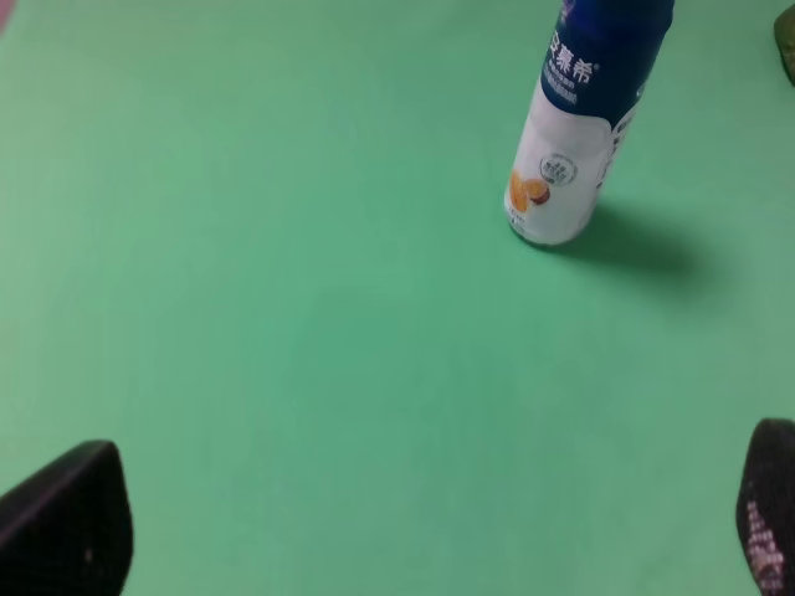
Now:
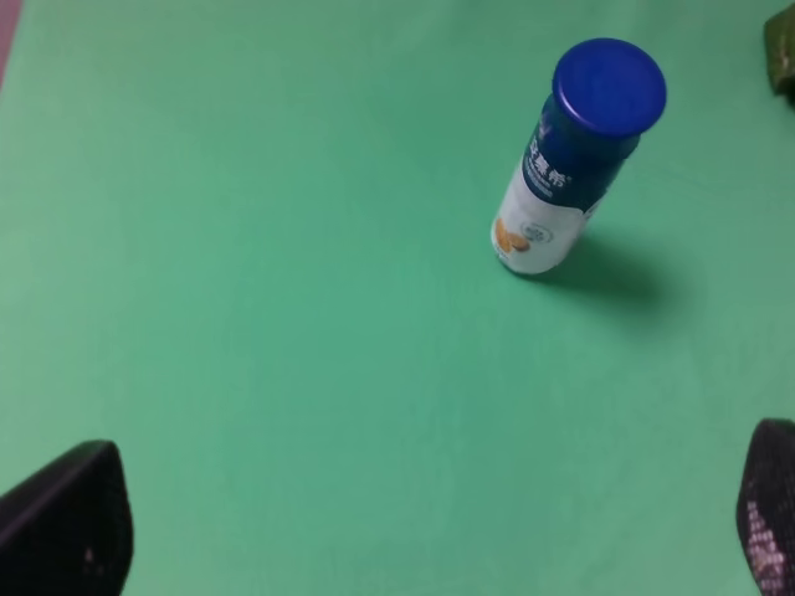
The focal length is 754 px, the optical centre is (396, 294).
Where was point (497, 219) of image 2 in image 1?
[511, 176]
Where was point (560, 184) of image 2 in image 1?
[586, 78]
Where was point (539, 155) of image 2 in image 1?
[561, 48]
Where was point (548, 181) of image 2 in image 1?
[572, 80]
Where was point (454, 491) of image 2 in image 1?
[472, 477]
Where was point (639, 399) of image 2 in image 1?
[686, 377]
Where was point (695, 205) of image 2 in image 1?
[725, 183]
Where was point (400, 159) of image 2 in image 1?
[402, 136]
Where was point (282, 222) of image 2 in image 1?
[273, 192]
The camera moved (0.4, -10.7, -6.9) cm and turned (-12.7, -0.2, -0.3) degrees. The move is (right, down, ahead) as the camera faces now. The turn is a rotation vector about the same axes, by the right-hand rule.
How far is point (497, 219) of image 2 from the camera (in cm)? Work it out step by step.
In image 1: (511, 176)
Lens distortion: small
Without the rotation = (511, 176) rotated by (12.7, 0.2, 0.3) degrees = (522, -4)
Shift in y = -4 - 219 = -223 px
Pixels from centre = -4 - 294 = -298 px
Depth = (focal length * move down - pixels from centre * move ahead) / shift = (754 * (-10.7) - (-298) * (-6.9)) / (-223) = (-8067.8 - 2056.2) / (-223) = -10124 / (-223) = 45.4 cm
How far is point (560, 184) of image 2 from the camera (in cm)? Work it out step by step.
In image 1: (586, 78)
Lens distortion: small
Without the rotation = (586, 78) rotated by (12.7, 0.2, 0.3) degrees = (609, -118)
Shift in y = -118 - 184 = -302 px
Pixels from centre = -118 - 294 = -412 px
Depth = (focal length * move down - pixels from centre * move ahead) / shift = (754 * (-10.7) - (-412) * (-6.9)) / (-302) = (-8067.8 - 2842.8) / (-302) = -10910.6 / (-302) = 36.1 cm
